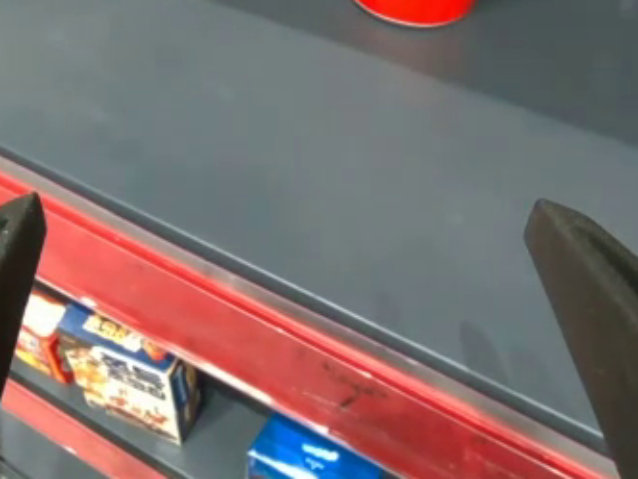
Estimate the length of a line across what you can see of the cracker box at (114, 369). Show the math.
Actual size ≈ 13.3 cm
Edge pixels: (60, 342), (194, 409)
Size in the image = √((194 - 60)² + (409 - 342)²) = 150 px
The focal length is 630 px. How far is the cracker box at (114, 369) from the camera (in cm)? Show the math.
Distance = focal length · actual size / size in the image = 630 · 13.3 / 150 = 55.9 cm
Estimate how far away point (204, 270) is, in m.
0.27
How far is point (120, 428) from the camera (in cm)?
60.0
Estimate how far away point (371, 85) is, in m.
0.32
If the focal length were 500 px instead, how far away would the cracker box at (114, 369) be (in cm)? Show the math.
Distance = focal length · actual size / size in the image = 500 · 13.3 / 150 = 44.3 cm
